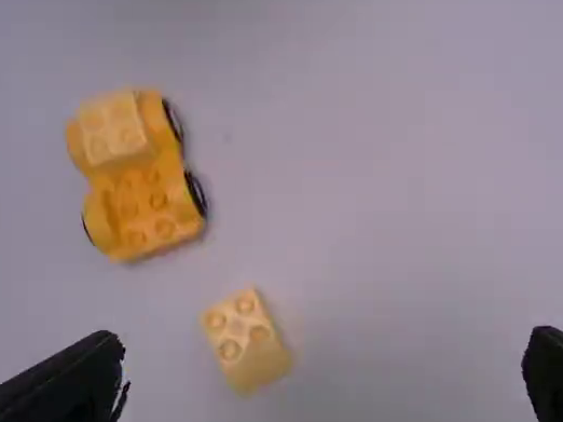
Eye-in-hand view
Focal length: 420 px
Q: What's the minimum gripper opening that fits around the paler yellow block near (252,356)?
Options: 0.033 meters | 0.017 meters
A: 0.033 meters
Q: Check the length of the paler yellow block near (252,356).
Options: 0.049 meters | 0.093 meters
A: 0.049 meters
Q: Let me know the depth of the paler yellow block near (252,356).
Options: 0.466 meters | 0.220 meters
A: 0.220 meters
